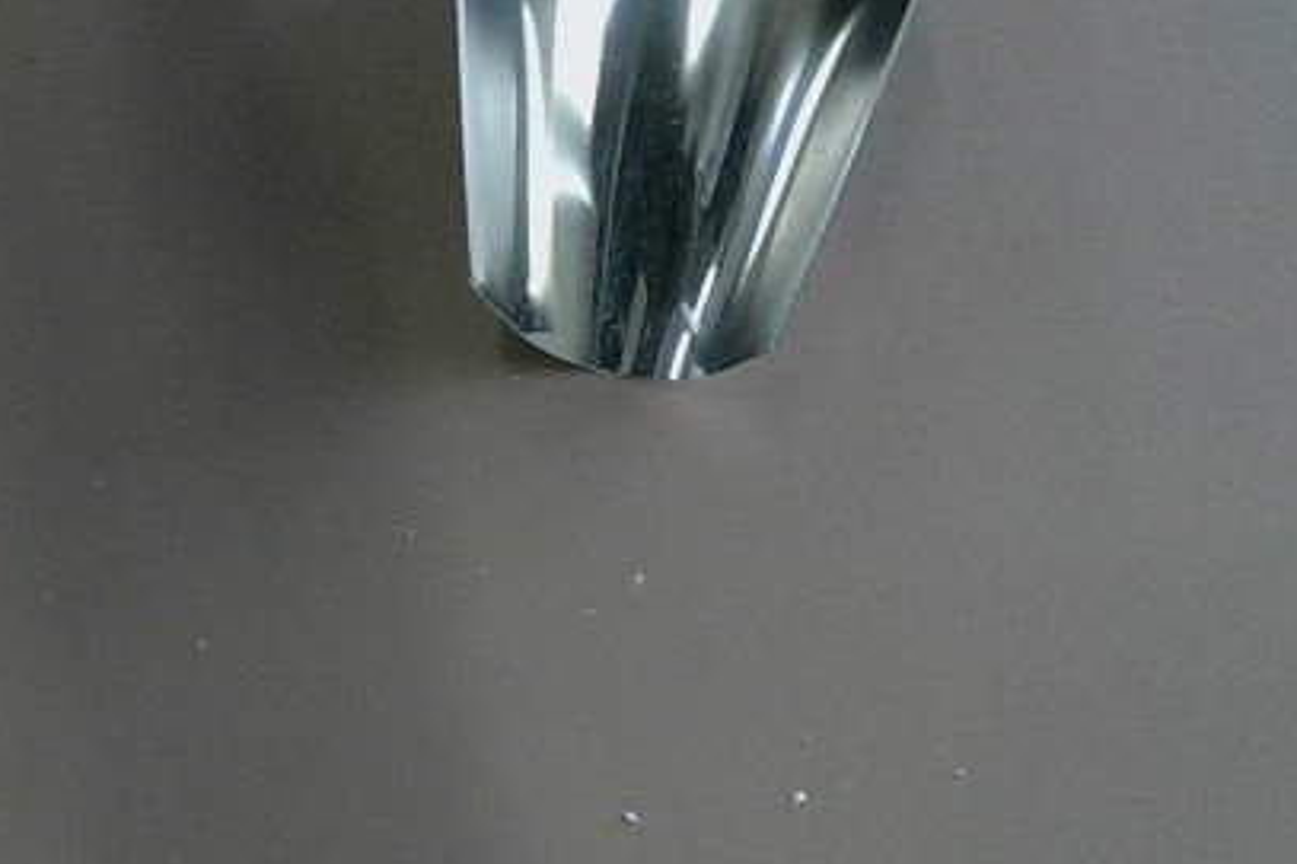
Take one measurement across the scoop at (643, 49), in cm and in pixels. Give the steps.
Real size ≈ 9.2 cm
Endpoints: (457, 49), (897, 49)
Apparent size = 897 - 457 = 440 px
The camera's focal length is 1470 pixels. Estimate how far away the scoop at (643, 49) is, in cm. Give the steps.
Distance from the camera = focal length · real size / apparent size = 1470 · 9.2 / 440 = 30.7 cm
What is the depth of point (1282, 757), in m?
0.344
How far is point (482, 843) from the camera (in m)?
0.342
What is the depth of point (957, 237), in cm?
33.9
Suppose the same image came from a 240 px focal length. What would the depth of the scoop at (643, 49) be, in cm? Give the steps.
Distance from the camera = focal length · real size / apparent size = 240 · 9.2 / 440 = 5.0 cm
